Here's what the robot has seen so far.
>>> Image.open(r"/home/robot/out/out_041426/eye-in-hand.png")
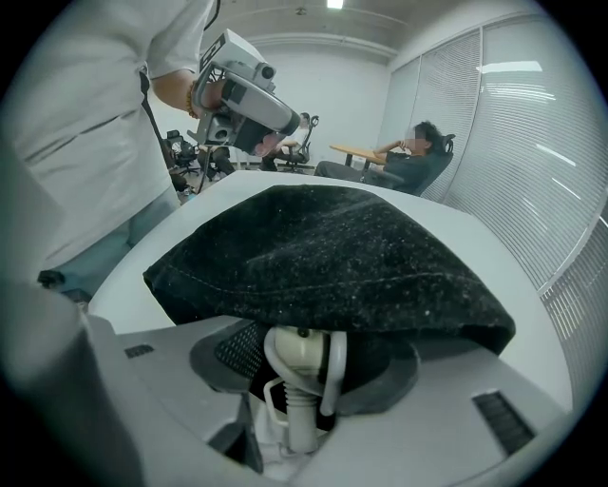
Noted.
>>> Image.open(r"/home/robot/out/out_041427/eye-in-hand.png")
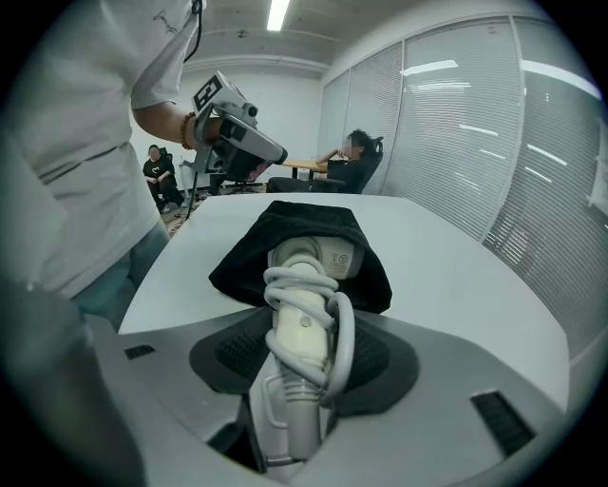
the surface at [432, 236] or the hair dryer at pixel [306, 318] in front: The hair dryer at pixel [306, 318].
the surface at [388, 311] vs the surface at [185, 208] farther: The surface at [185, 208].
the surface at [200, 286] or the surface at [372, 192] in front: The surface at [200, 286].
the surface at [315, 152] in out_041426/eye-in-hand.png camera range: 9.5 feet.
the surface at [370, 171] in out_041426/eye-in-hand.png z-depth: 3.0 feet.
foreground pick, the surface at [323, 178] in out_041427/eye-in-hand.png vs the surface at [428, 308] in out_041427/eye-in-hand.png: The surface at [428, 308] in out_041427/eye-in-hand.png.
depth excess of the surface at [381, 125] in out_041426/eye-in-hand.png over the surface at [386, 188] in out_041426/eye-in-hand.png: 4.8 feet.
